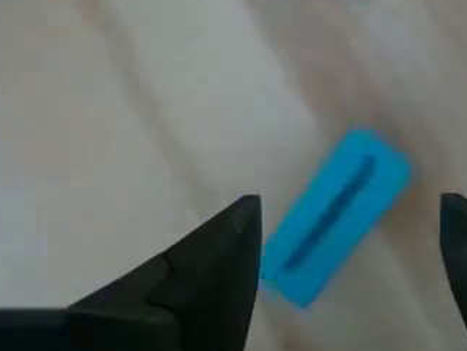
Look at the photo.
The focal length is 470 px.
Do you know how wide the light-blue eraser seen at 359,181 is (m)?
0.021 m
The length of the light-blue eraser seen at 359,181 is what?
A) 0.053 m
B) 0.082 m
A)
